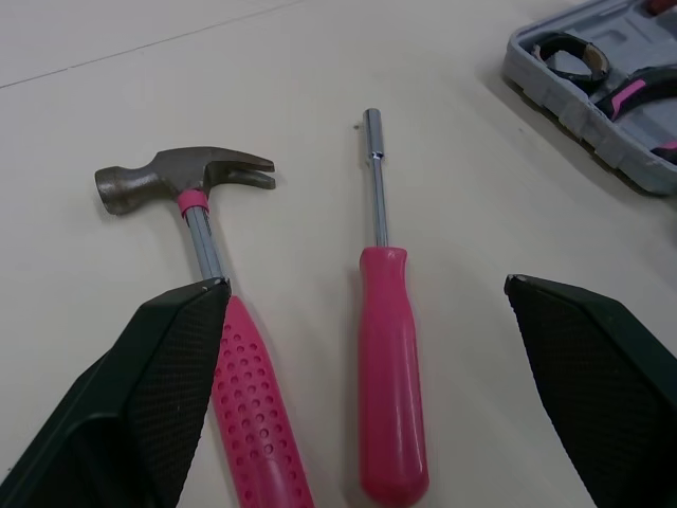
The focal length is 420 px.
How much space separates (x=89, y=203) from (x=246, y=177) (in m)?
0.072

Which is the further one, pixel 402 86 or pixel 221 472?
pixel 402 86

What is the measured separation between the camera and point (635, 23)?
0.818 ft

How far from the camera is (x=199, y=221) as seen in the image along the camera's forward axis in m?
0.168

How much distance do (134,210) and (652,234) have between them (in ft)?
0.767

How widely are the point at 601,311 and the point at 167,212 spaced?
16.9 centimetres

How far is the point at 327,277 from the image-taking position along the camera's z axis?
0.173 metres

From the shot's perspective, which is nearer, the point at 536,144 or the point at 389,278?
the point at 389,278

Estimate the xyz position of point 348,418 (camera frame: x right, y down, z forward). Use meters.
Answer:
(0.005, 0.056, 0.144)

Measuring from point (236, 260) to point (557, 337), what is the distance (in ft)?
0.419

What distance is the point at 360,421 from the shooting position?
139 mm

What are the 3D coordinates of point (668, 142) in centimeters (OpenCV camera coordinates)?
(16.7, -5.7, 20.5)

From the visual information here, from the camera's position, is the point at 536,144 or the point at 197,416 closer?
the point at 197,416

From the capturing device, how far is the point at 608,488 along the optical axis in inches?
2.62

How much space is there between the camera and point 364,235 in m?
0.184

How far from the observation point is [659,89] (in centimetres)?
22.0

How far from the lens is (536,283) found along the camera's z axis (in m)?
0.090

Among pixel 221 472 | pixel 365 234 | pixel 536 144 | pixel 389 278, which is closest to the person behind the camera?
pixel 221 472

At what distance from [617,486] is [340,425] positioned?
0.300 ft

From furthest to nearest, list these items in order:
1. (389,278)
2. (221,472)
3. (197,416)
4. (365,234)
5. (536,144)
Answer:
(536,144)
(365,234)
(389,278)
(221,472)
(197,416)

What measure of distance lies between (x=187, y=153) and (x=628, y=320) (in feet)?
0.551

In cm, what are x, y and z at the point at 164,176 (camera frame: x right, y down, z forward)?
(-7.1, -3.3, 17.4)

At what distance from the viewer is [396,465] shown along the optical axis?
0.123m
